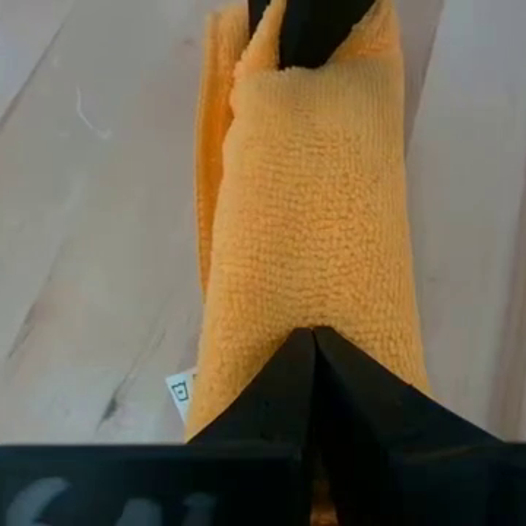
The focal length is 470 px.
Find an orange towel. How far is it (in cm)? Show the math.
Location: (300, 180)
Edges: (197, 221), (405, 204)
Span in pixels = √((405 − 197)² + (221 − 204)²) = 209 px
True span ≈ 6.1 cm
Distance from the camera = focal length × true span / span in pixels = 470 × 6.1 / 209 = 13.7 cm
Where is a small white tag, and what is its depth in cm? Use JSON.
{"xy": [180, 382], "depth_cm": 13.0}
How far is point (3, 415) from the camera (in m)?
0.13
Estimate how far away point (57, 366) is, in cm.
13.1
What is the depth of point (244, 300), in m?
0.11
